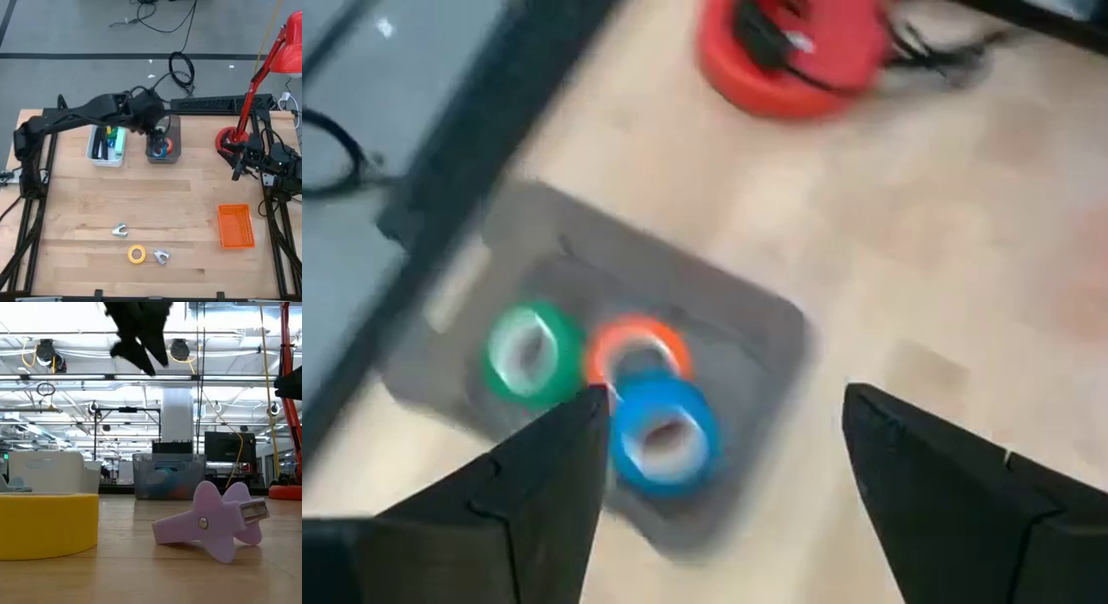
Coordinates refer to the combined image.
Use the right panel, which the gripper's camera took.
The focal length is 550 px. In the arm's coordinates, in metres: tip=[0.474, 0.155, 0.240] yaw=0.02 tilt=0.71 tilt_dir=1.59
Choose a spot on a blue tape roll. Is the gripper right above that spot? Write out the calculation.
Blue tape roll: at (661, 432)
Where the gripper would land: (696, 472)
Error right in the picture: about -0.018 m
Error up in the picture: about 0.020 m
Picture right, in the arm's axes = (cos(yaw), sin(yaw)) = (cos(0.02), sin(0.02)) = (1.000, 0.020)
Picture up, in the arm's axes = (-sin(yaw), cos(yaw)) = (-0.020, 1.000)
Move = error right * picture right + error up * picture up = -0.018 * (1.000, 0.020) + 0.020 * (-0.020, 1.000) = (-0.018, 0.020) m
Target = tip + move = (0.474, 0.155) + (-0.018, 0.020) = (0.456, 0.175) m
Distance to move = sqrt((-0.018)^2 + 0.020^2) = 0.027 m
Lined up (within 0.02 m)? 0.027 >= 0.02, so no
